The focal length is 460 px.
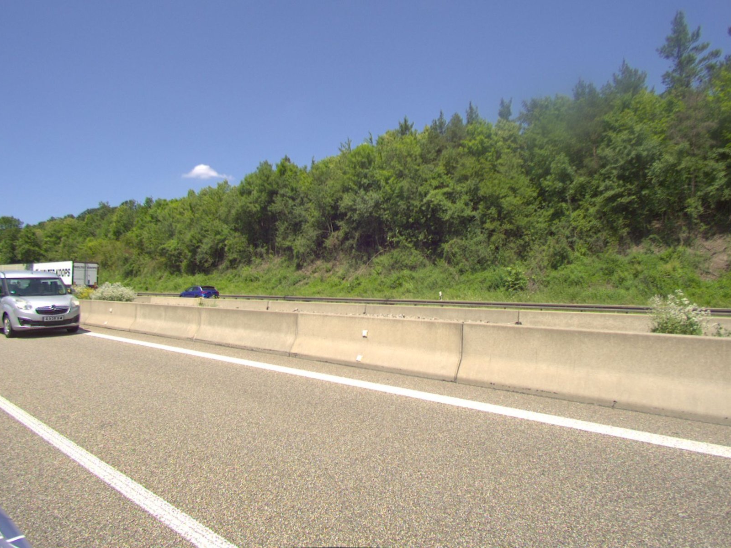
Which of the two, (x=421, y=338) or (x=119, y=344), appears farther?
(x=119, y=344)

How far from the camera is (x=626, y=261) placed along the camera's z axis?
30505mm

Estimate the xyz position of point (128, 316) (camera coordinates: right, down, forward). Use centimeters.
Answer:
(-715, 125, 1334)

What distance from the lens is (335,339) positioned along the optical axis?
8.17 metres

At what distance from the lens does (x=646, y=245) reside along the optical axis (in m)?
31.2

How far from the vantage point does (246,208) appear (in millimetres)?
56917

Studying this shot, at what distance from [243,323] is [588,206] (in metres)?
30.8

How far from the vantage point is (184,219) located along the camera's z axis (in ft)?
219

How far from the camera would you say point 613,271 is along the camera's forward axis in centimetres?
2980

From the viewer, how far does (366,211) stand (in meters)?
42.7

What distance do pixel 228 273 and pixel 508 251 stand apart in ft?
118

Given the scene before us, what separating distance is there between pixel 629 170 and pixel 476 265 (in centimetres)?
1186

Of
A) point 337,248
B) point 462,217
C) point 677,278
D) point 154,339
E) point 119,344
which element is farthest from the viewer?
point 337,248

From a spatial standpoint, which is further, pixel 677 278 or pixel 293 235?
pixel 293 235

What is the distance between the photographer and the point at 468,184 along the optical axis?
38.4 metres

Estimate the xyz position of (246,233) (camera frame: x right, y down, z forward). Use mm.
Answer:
(-15390, -5120, 57670)

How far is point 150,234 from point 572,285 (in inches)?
2514

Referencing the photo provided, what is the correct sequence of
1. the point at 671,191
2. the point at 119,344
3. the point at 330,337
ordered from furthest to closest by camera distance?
the point at 671,191
the point at 119,344
the point at 330,337

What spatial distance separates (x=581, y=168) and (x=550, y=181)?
134 inches

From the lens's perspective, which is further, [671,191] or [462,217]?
[462,217]

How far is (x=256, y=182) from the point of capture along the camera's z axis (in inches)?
2177

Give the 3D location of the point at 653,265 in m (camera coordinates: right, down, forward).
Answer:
(17.51, -0.53, 28.90)

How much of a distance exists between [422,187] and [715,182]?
20.8m
